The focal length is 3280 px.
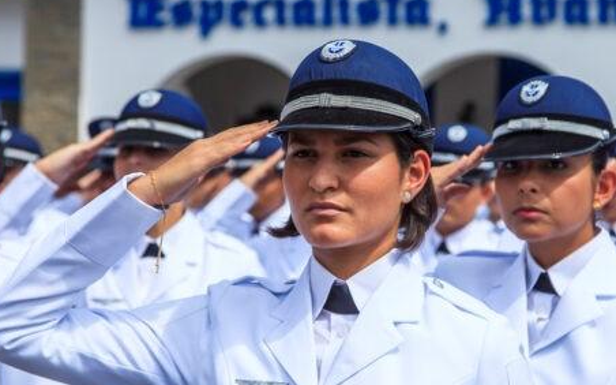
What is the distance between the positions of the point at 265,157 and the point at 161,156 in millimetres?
6745

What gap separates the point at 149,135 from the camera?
41.9ft

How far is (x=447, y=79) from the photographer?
48549 mm

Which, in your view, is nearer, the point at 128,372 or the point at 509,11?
the point at 128,372

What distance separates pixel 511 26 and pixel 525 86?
106 ft

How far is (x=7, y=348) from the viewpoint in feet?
21.0

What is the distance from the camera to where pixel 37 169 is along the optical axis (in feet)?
43.2

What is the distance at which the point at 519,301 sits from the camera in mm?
8704

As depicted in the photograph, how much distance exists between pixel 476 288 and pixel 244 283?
2.24 metres

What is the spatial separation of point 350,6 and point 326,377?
118ft

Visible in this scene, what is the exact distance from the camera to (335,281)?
260 inches

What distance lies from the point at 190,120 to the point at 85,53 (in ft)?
103

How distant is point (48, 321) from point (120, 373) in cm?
21

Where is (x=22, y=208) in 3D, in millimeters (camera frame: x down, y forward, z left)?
(65, 13663, 1187)

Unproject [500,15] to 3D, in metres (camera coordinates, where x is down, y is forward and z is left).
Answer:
(-2.23, 41.32, -2.43)

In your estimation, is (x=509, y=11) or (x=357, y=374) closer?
(x=357, y=374)

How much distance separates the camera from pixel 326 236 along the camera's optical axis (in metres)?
6.35

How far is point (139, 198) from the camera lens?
6.40 m

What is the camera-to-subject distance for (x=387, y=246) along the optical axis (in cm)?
675

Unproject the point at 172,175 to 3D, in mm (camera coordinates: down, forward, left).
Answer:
(-33, 6421, 265)

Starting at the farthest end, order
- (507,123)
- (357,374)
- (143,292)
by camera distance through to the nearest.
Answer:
(143,292) → (507,123) → (357,374)

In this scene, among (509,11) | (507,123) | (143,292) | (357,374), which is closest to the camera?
(357,374)
